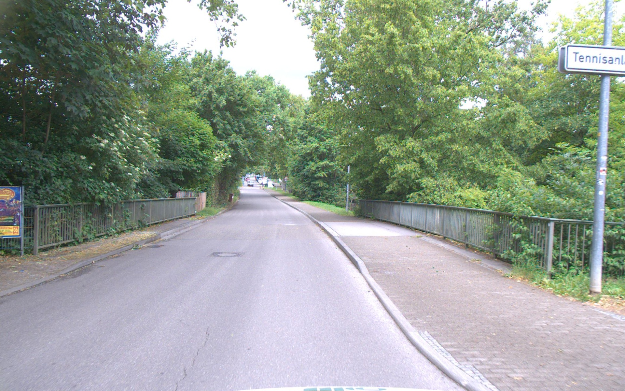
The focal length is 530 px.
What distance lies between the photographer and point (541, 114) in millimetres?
30092

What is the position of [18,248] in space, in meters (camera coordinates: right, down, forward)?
(-6.25, 1.12, 10.99)

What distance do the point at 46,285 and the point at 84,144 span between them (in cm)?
459

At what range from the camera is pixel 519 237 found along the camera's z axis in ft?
31.8

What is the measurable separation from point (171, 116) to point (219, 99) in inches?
405

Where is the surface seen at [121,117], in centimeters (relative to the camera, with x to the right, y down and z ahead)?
(-492, -180, 1321)

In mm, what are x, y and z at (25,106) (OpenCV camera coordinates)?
(-6823, -1917, 12279)

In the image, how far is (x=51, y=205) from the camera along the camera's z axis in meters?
11.3

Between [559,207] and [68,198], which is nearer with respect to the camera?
[559,207]

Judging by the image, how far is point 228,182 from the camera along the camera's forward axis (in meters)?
46.3

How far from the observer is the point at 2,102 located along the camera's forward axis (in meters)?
12.2

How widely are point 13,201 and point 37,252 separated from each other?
46.7 inches

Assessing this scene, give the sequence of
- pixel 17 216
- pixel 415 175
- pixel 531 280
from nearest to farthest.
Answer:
1. pixel 531 280
2. pixel 17 216
3. pixel 415 175

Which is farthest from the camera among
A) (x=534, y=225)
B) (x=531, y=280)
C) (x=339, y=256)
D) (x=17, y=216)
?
(x=339, y=256)

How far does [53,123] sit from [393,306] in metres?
10.5

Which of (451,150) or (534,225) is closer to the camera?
(534,225)

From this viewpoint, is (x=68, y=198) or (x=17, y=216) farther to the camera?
(x=68, y=198)

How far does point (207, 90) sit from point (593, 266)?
31718 mm

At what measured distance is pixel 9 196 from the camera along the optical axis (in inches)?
424

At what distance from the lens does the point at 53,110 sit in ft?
38.1

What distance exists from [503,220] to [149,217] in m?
12.6

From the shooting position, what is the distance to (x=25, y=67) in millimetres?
10815

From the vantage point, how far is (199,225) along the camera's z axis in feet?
74.0
